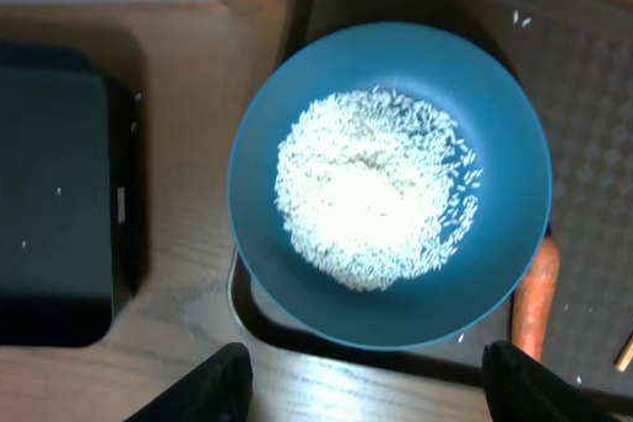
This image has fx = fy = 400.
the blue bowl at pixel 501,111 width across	21 centimeters
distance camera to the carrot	29 centimeters
